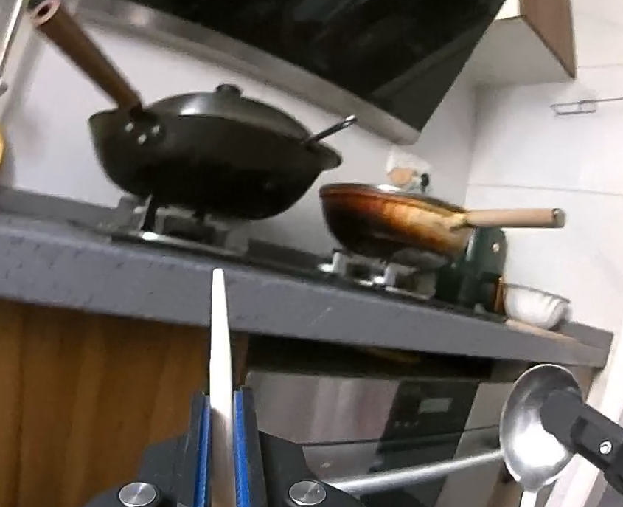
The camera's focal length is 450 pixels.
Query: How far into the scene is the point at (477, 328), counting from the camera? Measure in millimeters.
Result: 539 millimeters
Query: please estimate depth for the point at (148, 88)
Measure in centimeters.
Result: 84.6 centimeters
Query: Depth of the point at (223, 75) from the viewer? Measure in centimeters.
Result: 94.0 centimeters
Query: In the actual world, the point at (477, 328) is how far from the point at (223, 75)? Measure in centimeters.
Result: 74.1 centimeters
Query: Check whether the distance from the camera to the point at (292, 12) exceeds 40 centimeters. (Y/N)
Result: Y
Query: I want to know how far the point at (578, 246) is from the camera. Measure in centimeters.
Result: 112.2 centimeters
